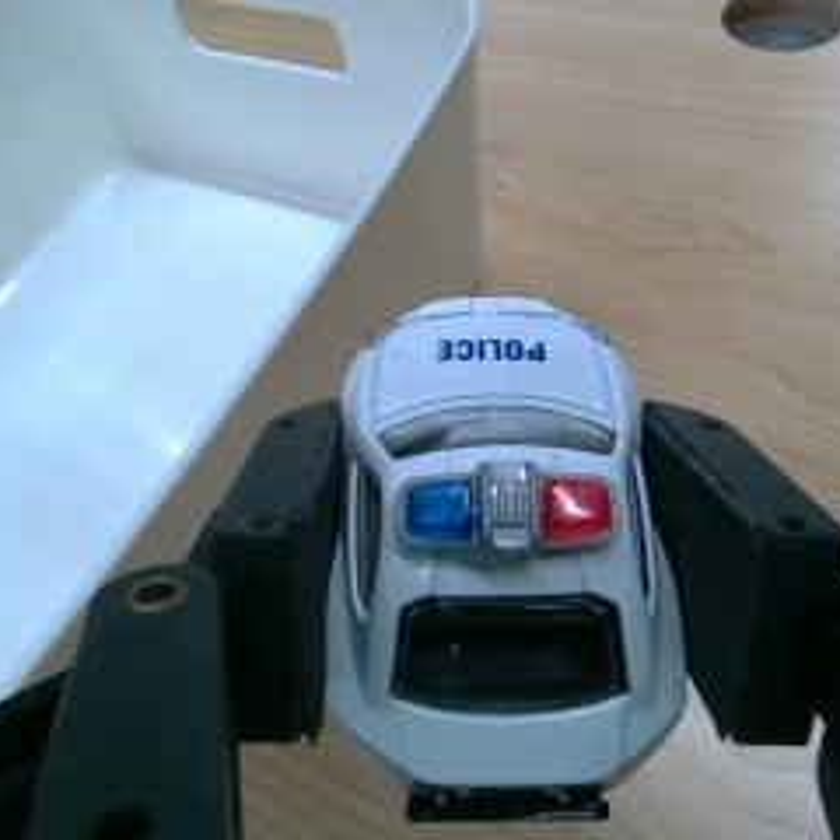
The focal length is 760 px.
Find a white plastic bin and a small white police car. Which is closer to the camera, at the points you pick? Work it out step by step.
White plastic bin: at (64, 229), depth: about 31.4 cm
Small white police car: at (505, 645), depth: about 8.3 cm
Comparison: 8.3 < 31.4
Answer: small white police car
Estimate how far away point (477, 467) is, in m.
0.09
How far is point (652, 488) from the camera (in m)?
0.09
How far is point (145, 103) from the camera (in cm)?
30.5
